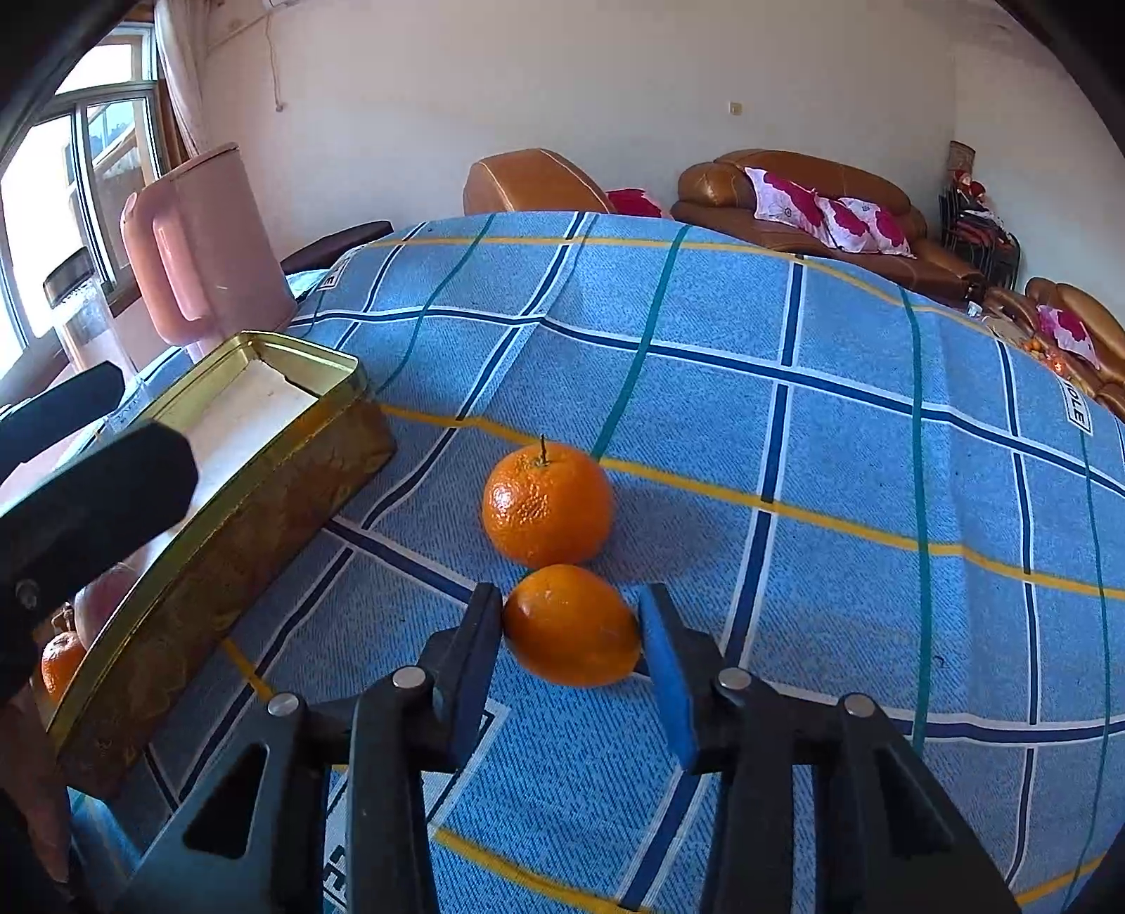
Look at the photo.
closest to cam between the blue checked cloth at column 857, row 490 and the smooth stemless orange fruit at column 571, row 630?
The smooth stemless orange fruit.
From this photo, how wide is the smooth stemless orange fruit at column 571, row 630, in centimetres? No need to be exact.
Approximately 4 centimetres.
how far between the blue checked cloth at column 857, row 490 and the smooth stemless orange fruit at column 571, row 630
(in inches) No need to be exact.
The distance is about 6 inches.
